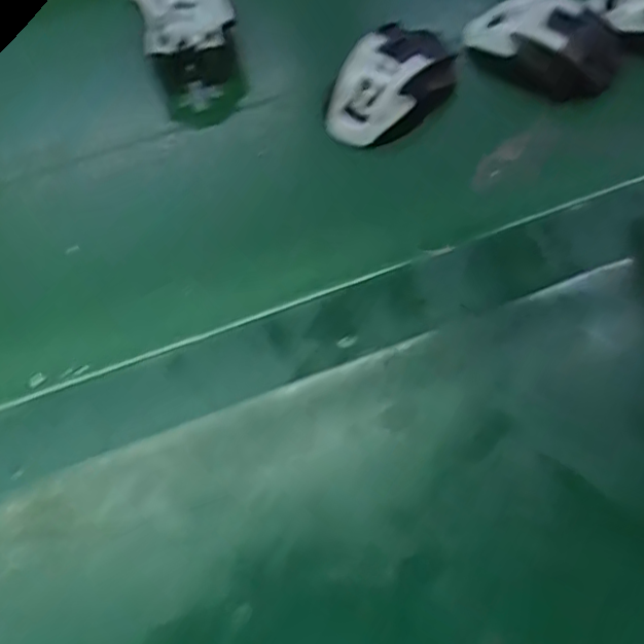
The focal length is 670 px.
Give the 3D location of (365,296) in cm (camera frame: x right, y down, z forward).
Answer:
(2.8, -1.6, 43.2)

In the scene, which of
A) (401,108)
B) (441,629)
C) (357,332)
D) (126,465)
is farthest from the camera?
(401,108)

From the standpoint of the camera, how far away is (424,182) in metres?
0.492

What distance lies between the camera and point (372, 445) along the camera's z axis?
1.289ft

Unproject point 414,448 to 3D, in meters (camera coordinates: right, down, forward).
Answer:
(0.054, 0.074, 0.393)

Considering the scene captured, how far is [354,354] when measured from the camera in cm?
42.0

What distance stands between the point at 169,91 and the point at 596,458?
41.7 cm

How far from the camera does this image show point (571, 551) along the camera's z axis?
367mm

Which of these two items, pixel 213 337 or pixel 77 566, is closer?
pixel 77 566

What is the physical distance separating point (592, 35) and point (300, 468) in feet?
1.232

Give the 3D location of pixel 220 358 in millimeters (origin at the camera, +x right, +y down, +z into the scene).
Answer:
(-63, 23, 416)

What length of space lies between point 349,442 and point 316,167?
20.8 centimetres

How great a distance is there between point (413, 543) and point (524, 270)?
19.0 centimetres

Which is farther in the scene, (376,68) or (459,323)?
(376,68)

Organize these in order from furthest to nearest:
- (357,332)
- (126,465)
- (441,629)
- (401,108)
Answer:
(401,108), (357,332), (126,465), (441,629)

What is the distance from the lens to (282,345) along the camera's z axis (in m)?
0.421

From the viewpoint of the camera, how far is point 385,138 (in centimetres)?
47.9

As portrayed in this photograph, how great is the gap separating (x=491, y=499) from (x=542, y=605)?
6.0 centimetres

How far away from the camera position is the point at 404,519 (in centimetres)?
37.8

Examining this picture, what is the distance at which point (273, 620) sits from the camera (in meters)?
0.358

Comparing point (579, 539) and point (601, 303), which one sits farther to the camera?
point (601, 303)

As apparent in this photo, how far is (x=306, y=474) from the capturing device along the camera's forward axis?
0.385 metres

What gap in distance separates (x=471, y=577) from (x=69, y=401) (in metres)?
0.254
